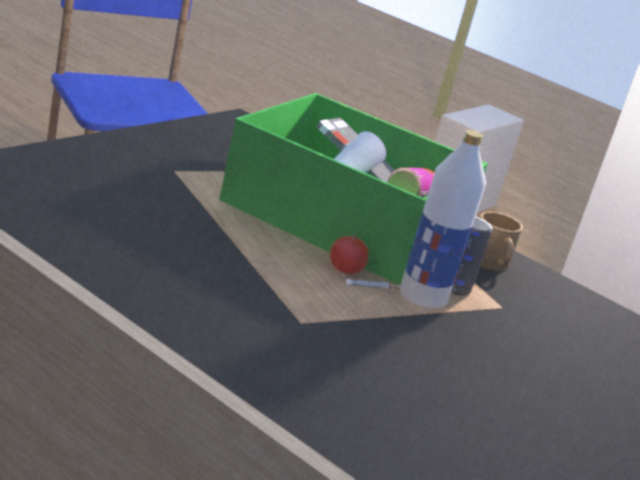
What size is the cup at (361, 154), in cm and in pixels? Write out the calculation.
Real size ≈ 6.1 cm
Opposite edges: (350, 143), (374, 166)
Apparent size = √((374 - 350)² + (166 - 143)²) = 33 px
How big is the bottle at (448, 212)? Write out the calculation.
Real size ≈ 31.7 cm
Opposite edges: (419, 304), (475, 131)
Apparent size = √((475 - 419)² + (304 - 131)²) = 182 px
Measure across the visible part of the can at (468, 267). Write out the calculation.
Real size ≈ 13.8 cm
Opposite edges: (460, 294), (484, 222)
Apparent size = √((484 - 460)² + (294 - 222)²) = 76 px
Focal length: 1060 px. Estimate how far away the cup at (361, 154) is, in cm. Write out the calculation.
Depth = focal length × real size / apparent size = 1060 × 6.1 / 33 = 195.9 cm
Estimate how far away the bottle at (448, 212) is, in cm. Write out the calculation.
Depth = focal length × real size / apparent size = 1060 × 31.7 / 182 = 184.6 cm
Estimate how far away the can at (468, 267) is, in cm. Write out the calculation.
Depth = focal length × real size / apparent size = 1060 × 13.8 / 76 = 192.5 cm
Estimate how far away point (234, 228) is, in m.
1.94
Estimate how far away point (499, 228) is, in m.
2.01
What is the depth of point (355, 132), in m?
2.19
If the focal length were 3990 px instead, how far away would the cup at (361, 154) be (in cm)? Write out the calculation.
Depth = focal length × real size / apparent size = 3990 × 6.1 / 33 = 737.5 cm
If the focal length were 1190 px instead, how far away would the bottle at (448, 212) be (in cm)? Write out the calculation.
Depth = focal length × real size / apparent size = 1190 × 31.7 / 182 = 207.3 cm
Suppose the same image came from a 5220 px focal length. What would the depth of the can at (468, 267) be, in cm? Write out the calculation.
Depth = focal length × real size / apparent size = 5220 × 13.8 / 76 = 947.8 cm
